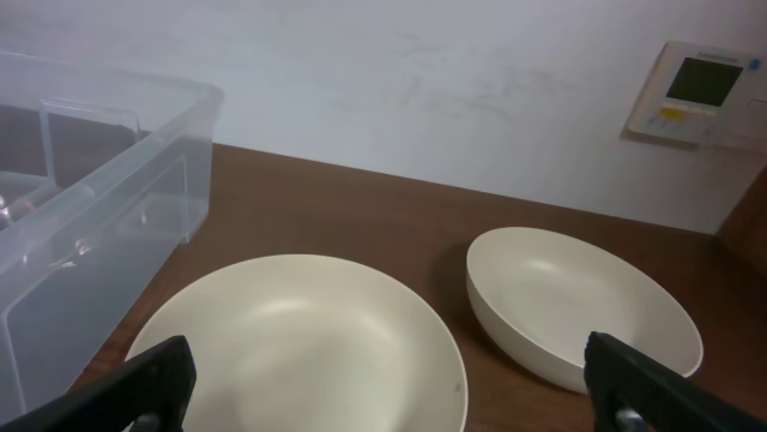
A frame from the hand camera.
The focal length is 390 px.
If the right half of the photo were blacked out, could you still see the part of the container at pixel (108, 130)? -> yes
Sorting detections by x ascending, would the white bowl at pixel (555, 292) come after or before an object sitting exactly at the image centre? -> after
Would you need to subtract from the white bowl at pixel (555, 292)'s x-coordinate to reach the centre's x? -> yes
